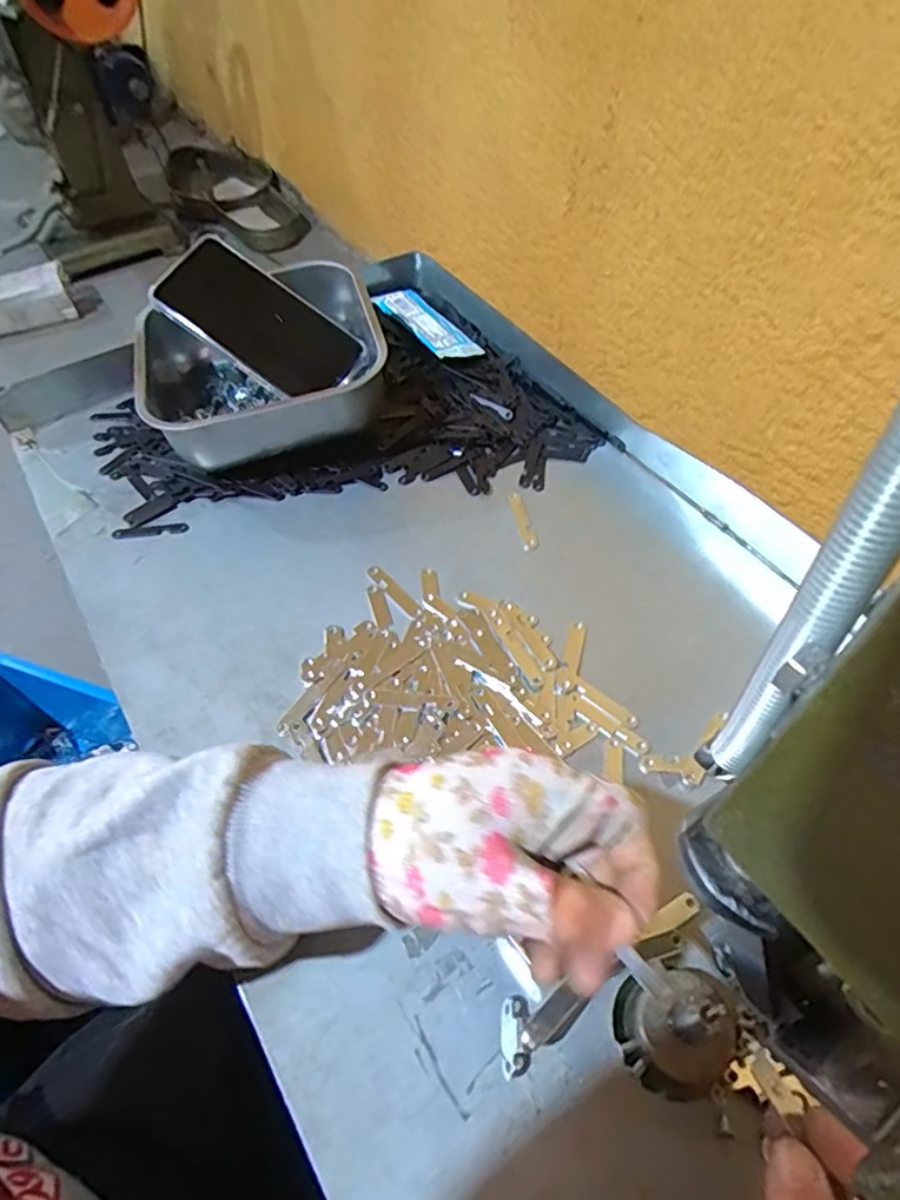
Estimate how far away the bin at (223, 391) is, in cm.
51.6
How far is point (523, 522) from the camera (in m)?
0.468
